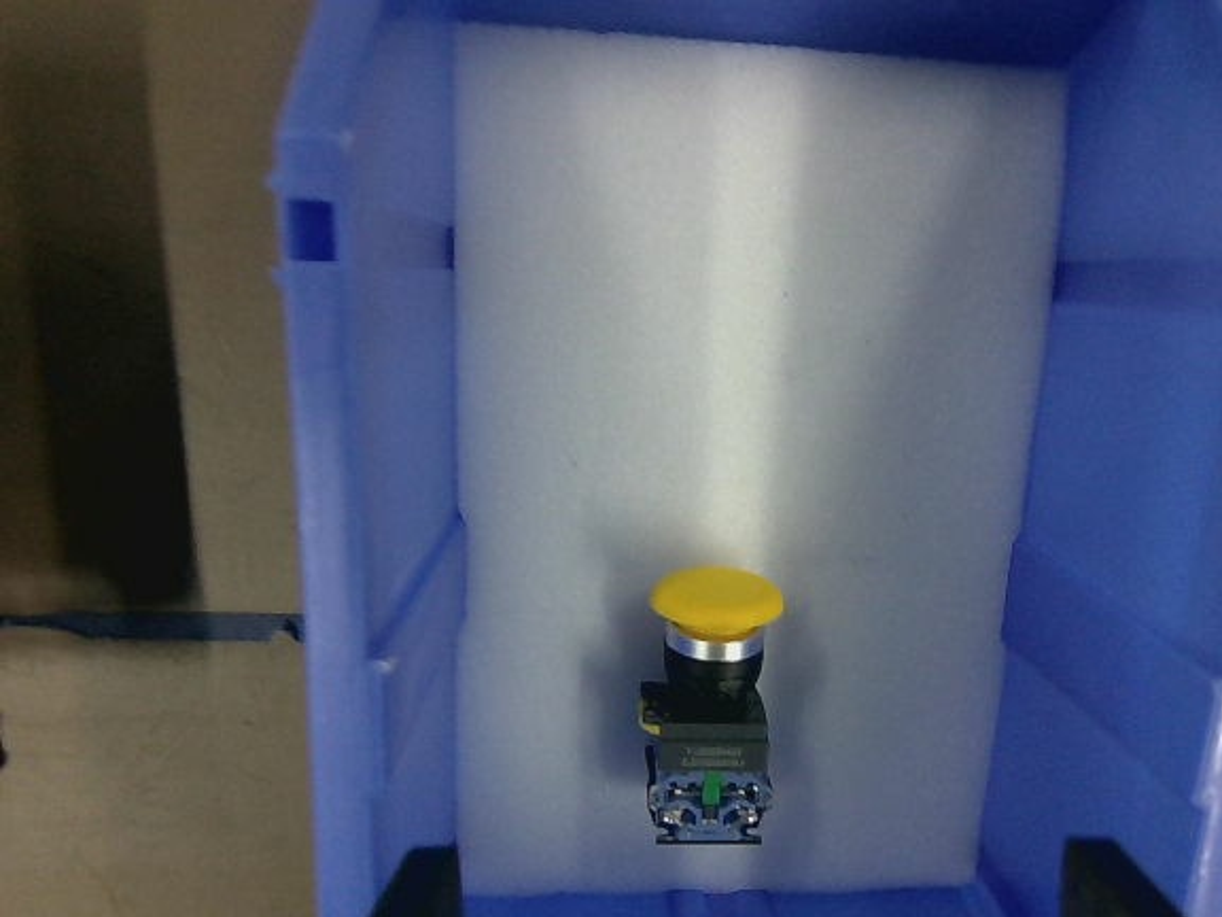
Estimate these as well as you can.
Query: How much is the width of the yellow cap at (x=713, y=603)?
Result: I'd estimate 1.7 inches.
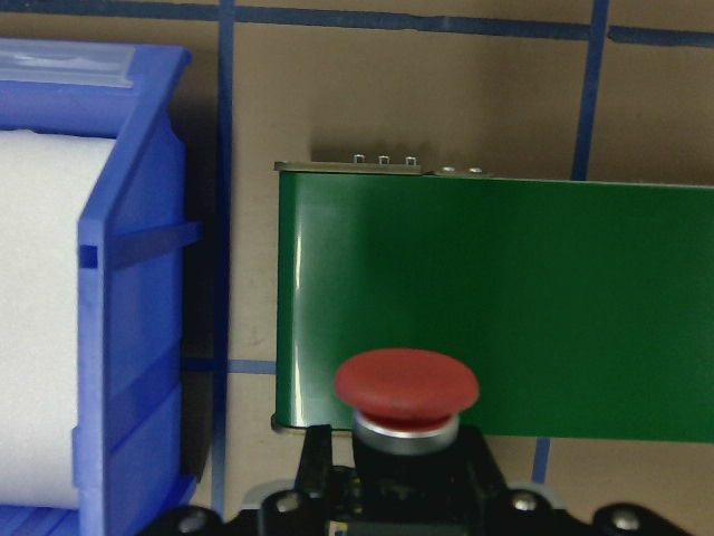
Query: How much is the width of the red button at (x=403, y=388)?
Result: I'd estimate 1.5 inches.
